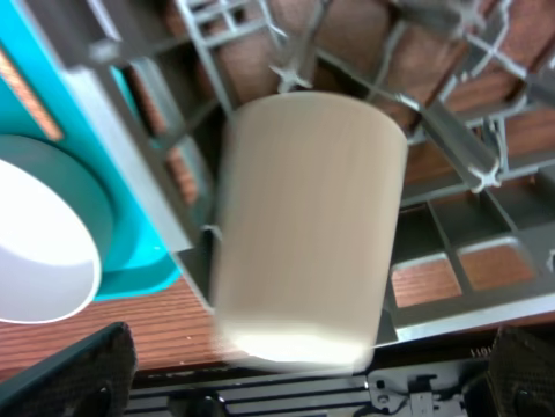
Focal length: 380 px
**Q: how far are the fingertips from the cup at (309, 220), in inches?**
1.6

